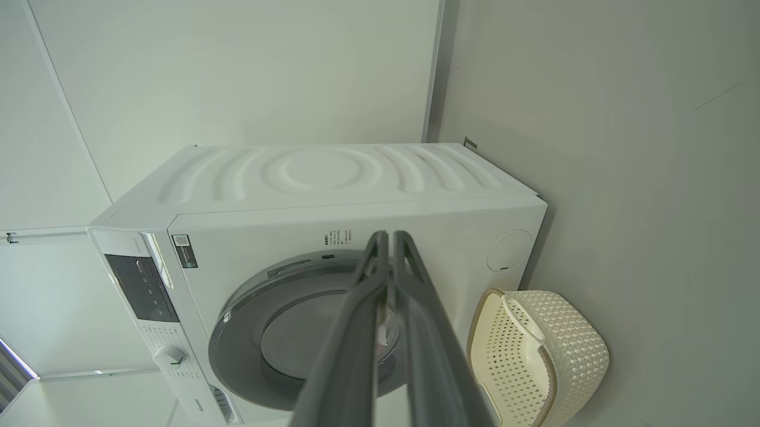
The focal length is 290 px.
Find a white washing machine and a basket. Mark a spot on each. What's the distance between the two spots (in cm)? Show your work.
White washing machine: at (230, 241), depth ≈ 44.8 cm
Basket: at (563, 362), depth ≈ 44.4 cm
Gap in the image plane ≈ 55.1 cm
Depth gap = 44.8 − 44.4 = 0.4 cm
Total distance = √(gap in the image plane² + depth gap²) = √(55.1² + 0.4²) = 55.1 cm
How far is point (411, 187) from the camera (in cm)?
61.1
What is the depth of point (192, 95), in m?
0.800
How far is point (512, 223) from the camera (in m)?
0.548
